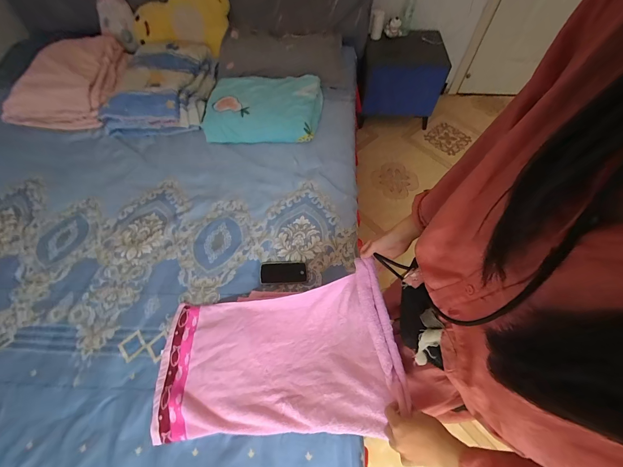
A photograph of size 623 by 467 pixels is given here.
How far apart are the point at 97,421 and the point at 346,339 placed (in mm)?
745

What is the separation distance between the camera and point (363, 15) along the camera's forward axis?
1925 mm

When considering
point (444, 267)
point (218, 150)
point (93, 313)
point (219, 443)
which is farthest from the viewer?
point (218, 150)

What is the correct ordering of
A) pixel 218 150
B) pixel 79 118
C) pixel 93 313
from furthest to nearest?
1. pixel 79 118
2. pixel 218 150
3. pixel 93 313

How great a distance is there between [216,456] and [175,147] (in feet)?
4.341

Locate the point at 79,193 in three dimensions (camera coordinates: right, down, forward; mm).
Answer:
(-1186, -205, 1422)

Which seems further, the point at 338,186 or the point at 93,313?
the point at 338,186

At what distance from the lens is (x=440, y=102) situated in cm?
236.7

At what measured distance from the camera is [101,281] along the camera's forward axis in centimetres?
101.6

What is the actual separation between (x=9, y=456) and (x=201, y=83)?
67.63 inches

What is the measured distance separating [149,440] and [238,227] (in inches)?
27.33

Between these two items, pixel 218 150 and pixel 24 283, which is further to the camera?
pixel 218 150

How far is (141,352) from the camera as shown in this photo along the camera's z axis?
871 millimetres

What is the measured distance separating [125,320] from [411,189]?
68.48 inches

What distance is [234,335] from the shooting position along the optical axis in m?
0.859

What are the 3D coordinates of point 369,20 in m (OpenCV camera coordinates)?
(0.403, -1.493, 1.950)

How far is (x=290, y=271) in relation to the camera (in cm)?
101.5

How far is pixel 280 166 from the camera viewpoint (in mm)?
1276

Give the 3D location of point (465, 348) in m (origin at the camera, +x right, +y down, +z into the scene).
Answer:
(0.196, 0.145, 0.353)

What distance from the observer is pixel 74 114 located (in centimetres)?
170.9

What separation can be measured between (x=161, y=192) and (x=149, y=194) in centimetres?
5.0

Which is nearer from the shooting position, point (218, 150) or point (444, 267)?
point (444, 267)

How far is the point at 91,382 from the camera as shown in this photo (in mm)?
845
